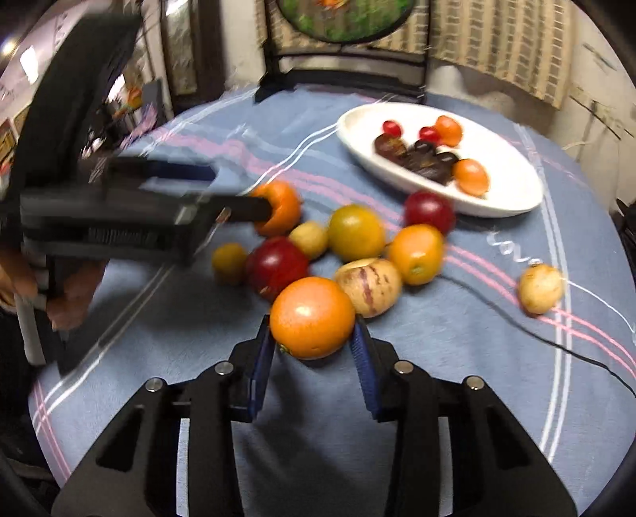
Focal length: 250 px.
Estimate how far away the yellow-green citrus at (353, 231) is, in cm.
15.9
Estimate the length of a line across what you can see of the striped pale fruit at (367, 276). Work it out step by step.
Physical size ≈ 3.1 cm
Endpoints: (356, 260), (388, 308)
Size in the image = √((388 - 356)² + (308 - 260)²) = 58 px
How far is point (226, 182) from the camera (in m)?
0.228
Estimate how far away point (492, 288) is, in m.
0.144
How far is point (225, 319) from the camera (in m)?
0.145
